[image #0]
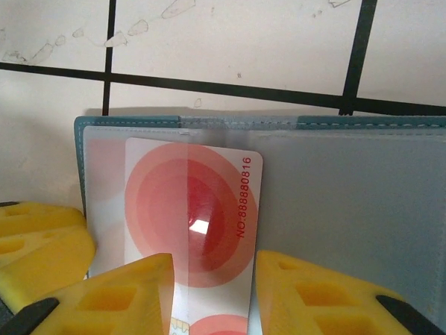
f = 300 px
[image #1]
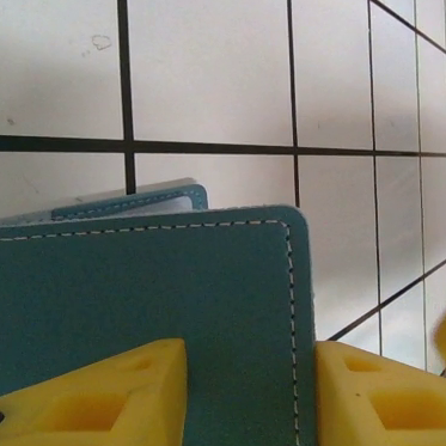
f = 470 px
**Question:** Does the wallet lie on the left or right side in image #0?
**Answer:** right

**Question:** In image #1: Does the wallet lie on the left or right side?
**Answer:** left

